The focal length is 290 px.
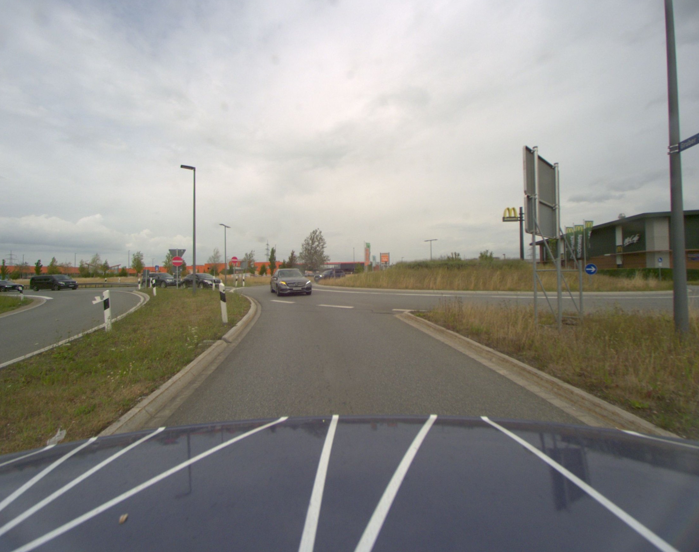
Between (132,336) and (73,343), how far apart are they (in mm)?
1243

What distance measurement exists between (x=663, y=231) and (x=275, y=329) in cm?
5787

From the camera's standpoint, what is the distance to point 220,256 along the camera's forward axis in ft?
222

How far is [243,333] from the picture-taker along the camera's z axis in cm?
732

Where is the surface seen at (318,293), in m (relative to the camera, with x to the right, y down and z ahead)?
(-1.91, 1.03, 17.18)

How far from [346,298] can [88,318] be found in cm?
1044

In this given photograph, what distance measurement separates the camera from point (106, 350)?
19.2 feet

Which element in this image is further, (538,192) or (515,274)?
(515,274)

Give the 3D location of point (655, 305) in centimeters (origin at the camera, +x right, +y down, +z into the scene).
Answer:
(1136, 108, 1140)

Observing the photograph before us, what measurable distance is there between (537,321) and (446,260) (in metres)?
21.1

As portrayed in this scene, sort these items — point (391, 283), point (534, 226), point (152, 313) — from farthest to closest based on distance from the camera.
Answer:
point (391, 283)
point (152, 313)
point (534, 226)

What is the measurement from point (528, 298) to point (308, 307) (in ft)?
32.3

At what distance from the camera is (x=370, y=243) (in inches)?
2898

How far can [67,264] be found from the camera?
207ft

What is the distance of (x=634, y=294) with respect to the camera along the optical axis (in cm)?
1488

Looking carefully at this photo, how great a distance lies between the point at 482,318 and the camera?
23.6 feet

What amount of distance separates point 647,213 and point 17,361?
61.0 m

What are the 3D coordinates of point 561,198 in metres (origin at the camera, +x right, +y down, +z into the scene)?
(4.77, -1.76, 6.77)

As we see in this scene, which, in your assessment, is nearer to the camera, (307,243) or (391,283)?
(391,283)

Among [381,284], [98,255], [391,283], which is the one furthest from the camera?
[98,255]

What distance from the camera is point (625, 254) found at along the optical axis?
48.8 meters

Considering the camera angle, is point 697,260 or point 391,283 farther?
point 697,260

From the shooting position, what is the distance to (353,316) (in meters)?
9.47
